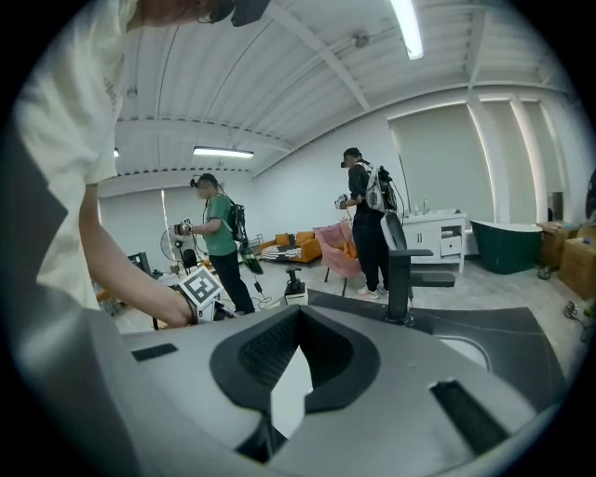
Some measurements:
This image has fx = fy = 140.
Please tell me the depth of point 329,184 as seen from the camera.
Approx. 3.096 metres.
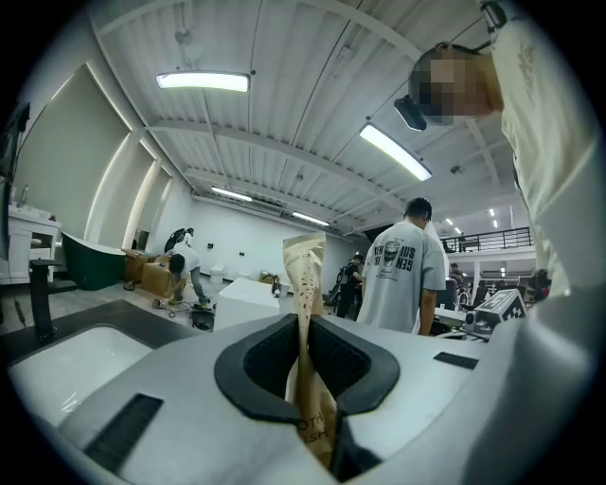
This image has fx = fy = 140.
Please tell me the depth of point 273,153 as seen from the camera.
Approx. 2.456 metres.
